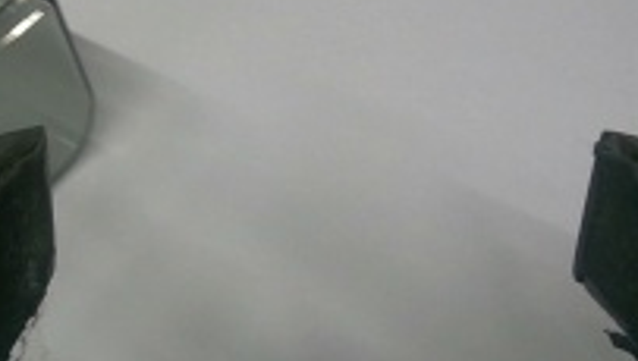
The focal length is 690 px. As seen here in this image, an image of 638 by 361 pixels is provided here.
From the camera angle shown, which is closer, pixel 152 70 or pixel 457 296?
pixel 457 296

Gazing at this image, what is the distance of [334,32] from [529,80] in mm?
54

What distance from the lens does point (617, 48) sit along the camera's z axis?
18.6cm

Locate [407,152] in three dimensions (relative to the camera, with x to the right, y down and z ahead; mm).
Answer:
(21, -7, 169)

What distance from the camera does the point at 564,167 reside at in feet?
0.540

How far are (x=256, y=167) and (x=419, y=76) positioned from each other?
5.1cm

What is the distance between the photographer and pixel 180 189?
0.164m

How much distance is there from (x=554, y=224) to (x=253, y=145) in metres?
0.072

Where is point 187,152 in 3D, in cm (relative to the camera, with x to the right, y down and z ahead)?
(-3.4, -0.7, 17.1)

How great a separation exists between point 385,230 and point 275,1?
8.5 cm

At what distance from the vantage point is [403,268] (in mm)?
151

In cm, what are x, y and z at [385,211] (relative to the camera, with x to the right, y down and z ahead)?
(1.5, 0.7, 15.9)

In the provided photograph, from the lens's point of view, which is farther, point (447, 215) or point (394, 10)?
point (394, 10)

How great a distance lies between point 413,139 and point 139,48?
0.273ft

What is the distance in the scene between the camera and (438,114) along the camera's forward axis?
0.175 m

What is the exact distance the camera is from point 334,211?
0.159 m

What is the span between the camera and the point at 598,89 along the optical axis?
0.584 feet

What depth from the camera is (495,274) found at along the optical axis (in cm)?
14.9

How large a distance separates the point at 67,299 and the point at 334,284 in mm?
59

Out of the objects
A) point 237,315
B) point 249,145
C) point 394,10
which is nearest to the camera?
point 237,315

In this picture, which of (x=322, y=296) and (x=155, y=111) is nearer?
(x=322, y=296)

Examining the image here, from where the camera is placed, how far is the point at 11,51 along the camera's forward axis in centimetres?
13.5

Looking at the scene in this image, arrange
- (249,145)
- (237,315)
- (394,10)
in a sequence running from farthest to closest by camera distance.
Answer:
(394,10), (249,145), (237,315)
